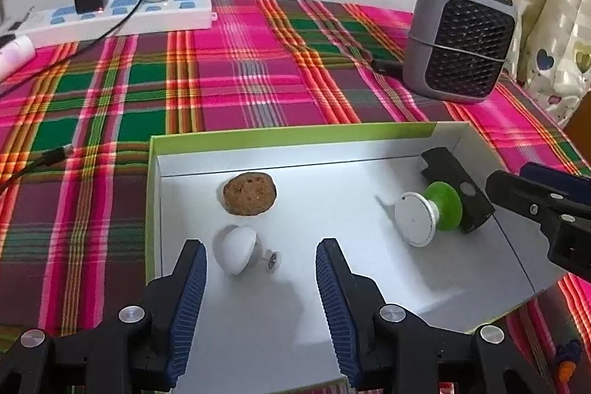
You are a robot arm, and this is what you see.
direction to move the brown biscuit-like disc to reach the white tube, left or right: left
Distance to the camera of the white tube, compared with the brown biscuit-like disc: farther.
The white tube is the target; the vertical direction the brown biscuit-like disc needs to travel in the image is up.
